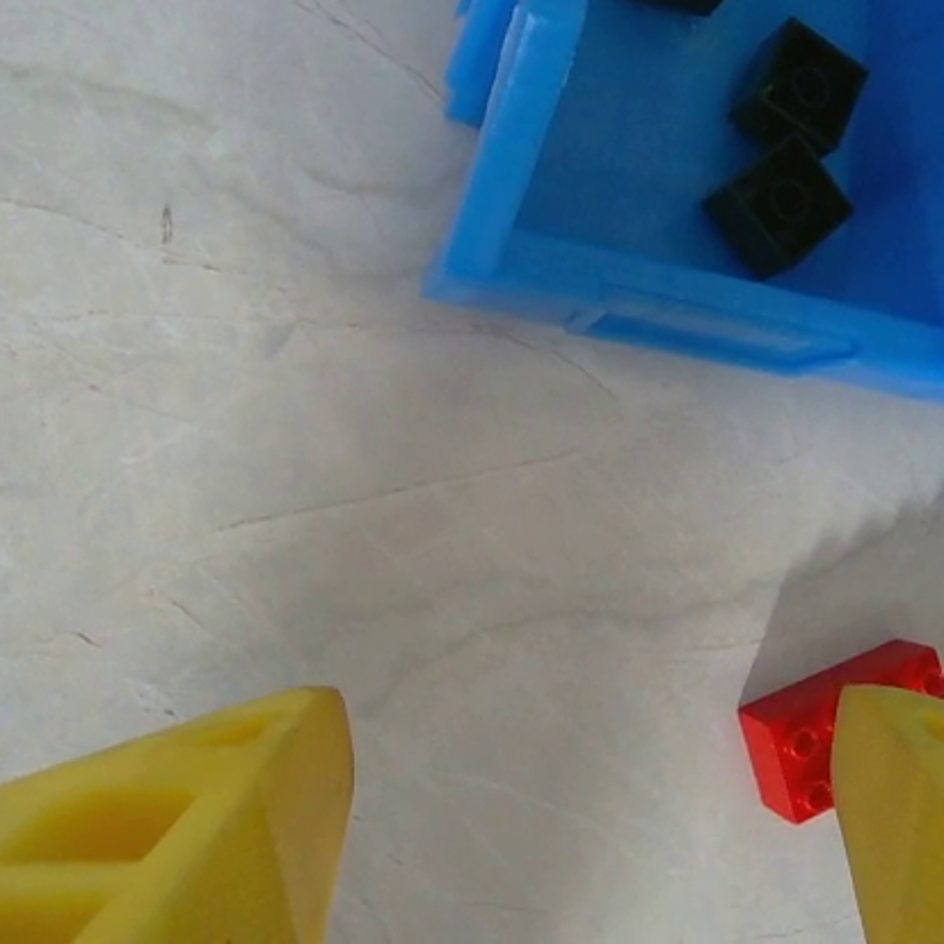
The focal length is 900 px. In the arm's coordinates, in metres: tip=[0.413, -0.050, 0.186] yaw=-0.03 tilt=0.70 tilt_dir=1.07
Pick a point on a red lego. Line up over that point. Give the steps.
Red lego: pixel (787, 725)
Where the gripper would land: (376, 617)
Error right in the picture ≈ 0.116 m
Error up in the picture ≈ -0.034 m
Picture right, in the arm's axes = (cos(yaw), sin(yaw)) = (cos(-0.03), sin(-0.03)) = (1.000, -0.030)
Picture up, in the arm's axes = (-sin(yaw), cos(yaw)) = (0.030, 1.000)
Move = error right * picture right + error up * picture up = 0.116 * (1.000, -0.030) + (-0.034) * (0.030, 1.000) = (0.115, -0.037) m
Target = tip + move = (0.413, -0.050) + (0.115, -0.037) = (0.528, -0.087) m
Length of the move = sqrt(0.115^2 + (-0.037)^2) = 0.121 m
Lined up before moving (within 0.02 m)? 0.121 >= 0.02, so no
